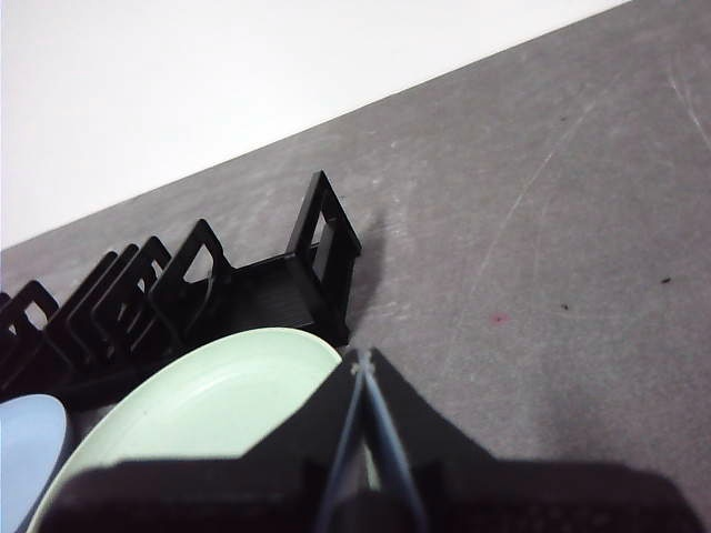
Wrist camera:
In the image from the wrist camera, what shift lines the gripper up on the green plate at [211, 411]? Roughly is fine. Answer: Left 0.09 meters and down 0.12 meters.
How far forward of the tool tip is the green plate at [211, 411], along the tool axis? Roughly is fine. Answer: About 0.14 meters.
